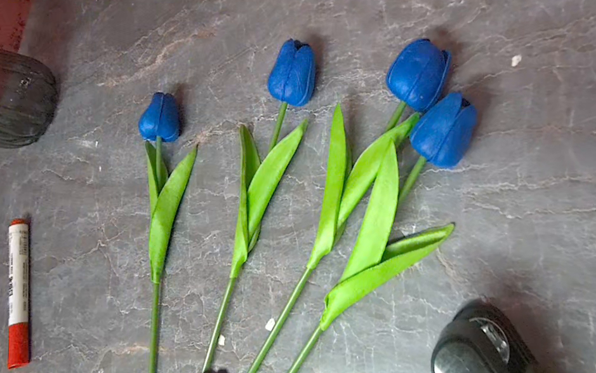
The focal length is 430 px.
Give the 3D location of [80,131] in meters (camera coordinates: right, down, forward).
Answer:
(-0.234, -0.059, 0.518)

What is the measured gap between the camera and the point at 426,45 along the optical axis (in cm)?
25.3

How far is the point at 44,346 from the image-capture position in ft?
1.588

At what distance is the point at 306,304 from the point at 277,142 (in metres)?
0.119

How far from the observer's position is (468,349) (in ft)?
0.613

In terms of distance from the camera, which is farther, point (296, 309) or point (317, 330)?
point (296, 309)

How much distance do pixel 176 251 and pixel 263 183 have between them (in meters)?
0.113

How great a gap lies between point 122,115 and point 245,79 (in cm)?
16.6

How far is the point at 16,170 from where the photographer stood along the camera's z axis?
0.584m

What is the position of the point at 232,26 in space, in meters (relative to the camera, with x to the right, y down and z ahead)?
(-0.058, -0.139, 0.403)

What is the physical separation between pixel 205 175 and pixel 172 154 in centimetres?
5.0

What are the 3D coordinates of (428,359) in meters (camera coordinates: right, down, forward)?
(0.080, 0.097, 0.255)

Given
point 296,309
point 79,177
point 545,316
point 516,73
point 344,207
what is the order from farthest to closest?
point 79,177 → point 296,309 → point 344,207 → point 516,73 → point 545,316

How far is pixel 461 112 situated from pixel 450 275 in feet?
0.303

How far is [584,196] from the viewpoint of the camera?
21.4 cm

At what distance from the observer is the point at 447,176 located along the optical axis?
263mm

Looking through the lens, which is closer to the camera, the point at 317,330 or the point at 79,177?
the point at 317,330

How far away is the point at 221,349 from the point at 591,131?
0.969 ft

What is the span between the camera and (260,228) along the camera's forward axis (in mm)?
344

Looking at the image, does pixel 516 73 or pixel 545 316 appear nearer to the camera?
pixel 545 316

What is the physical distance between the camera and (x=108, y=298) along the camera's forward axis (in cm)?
43.9

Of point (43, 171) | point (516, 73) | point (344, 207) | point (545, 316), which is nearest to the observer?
point (545, 316)

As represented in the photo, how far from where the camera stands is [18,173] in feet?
1.901
